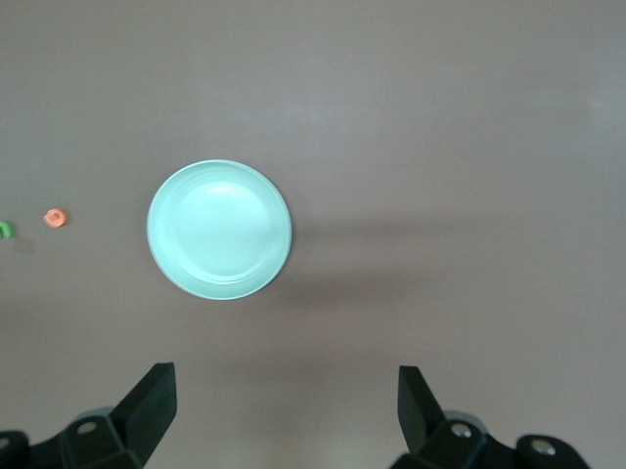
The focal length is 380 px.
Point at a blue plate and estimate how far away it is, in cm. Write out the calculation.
Pixel: (218, 219)
Edges: (147, 230), (290, 230)
Span in pixels = 290 - 147 = 143 px
Actual span ≈ 20.1 cm
Depth = focal length · actual span / span in pixels = 380 · 20.1 / 143 = 53.4 cm
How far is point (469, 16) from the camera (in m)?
0.497
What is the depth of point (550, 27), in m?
0.499
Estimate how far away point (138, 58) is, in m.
0.507
